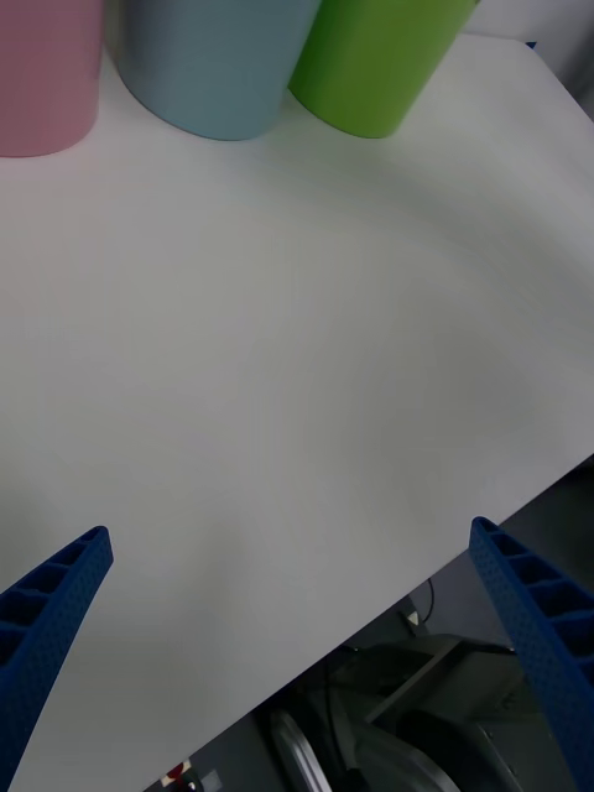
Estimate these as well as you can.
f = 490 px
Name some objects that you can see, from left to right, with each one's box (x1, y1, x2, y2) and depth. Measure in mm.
1. pink cup: [0, 0, 103, 157], 296 mm
2. blue cup: [118, 0, 321, 140], 376 mm
3. green cup: [290, 0, 478, 137], 453 mm

